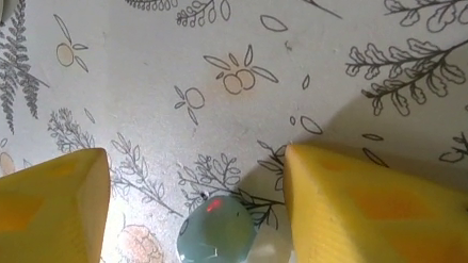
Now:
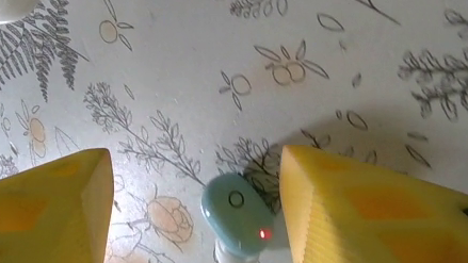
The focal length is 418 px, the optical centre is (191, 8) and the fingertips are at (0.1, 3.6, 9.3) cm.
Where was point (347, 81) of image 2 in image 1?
[296, 84]
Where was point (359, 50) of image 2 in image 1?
[305, 50]
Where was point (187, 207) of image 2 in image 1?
[156, 234]
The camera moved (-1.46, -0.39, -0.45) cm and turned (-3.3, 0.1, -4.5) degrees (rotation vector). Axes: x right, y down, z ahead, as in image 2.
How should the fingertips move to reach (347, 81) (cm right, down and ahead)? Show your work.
Same point in image 1: (296, 84)
Lens distortion: small
With the camera's turn undone = (296, 84) rotated by (3.3, -0.1, 4.5) degrees = (289, 67)
Shift in x = 289 - 347 = -58 px
Pixels from centre = 289 - 191 = 98 px
Depth = (focal length * move right - pixels from centre * move ahead) / shift = (418 * (-1.46) - 98 * (-0.45)) / (-58) = (-610.28 - (-44.1)) / (-58) = -566.18 / (-58) = 9.8 cm
Right of the camera = (x - centre x) * depth / focal length = (347 - 191) * 9.8 / 418 = 3.7 cm
Down from the camera = (y - centre y) * depth / focal length = (81 - 8) * 9.8 / 418 = 1.7 cm
Offset = (right, down, depth) - fingertips = (3.7, 1.7, 9.8) - (0.1, 3.6, 9.3) = (3.6, -1.9, 0.5) cm
Would closing now pinch that exact spot? maybe
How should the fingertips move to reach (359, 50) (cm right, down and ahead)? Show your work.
Same point in image 1: (305, 50)
Lens distortion: small
With the camera's turn undone = (305, 50) rotated by (3.3, -0.1, 4.5) degrees = (301, 35)
Shift in x = 301 - 359 = -58 px
Pixels from centre = 301 - 191 = 110 px
Depth = (focal length * move right - pixels from centre * move ahead) / shift = (418 * (-1.46) - 110 * (-0.45)) / (-58) = (-610.28 - (-49.5)) / (-58) = -560.78 / (-58) = 9.7 cm
Right of the camera = (x - centre x) * depth / focal length = (359 - 191) * 9.7 / 418 = 3.9 cm
Down from the camera = (y - centre y) * depth / focal length = (50 - 8) * 9.7 / 418 = 1.0 cm
Offset = (right, down, depth) - fingertips = (3.9, 1.0, 9.7) - (0.1, 3.6, 9.3) = (3.8, -2.6, 0.4) cm
Would closing now pinch that exact spot? no
